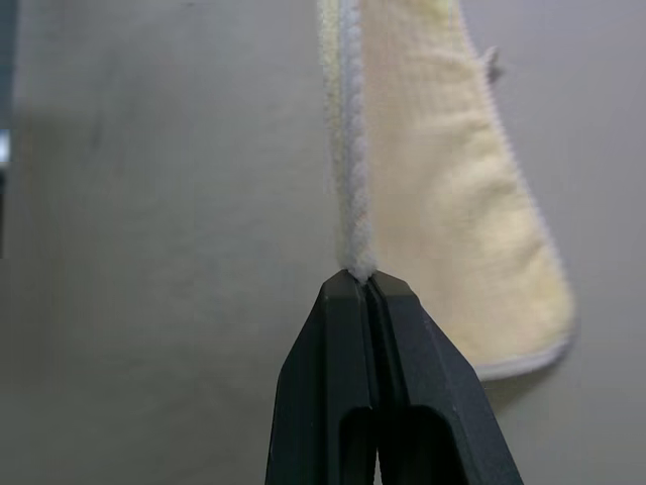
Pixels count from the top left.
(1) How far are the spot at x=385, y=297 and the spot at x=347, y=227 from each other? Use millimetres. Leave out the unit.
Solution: 21
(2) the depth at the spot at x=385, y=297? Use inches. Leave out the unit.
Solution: 3.0
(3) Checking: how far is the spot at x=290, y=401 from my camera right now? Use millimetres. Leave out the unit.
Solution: 62
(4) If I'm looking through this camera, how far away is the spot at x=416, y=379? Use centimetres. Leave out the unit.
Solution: 6.2
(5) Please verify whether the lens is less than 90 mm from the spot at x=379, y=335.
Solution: Yep
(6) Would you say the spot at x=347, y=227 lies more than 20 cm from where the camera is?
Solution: Nope
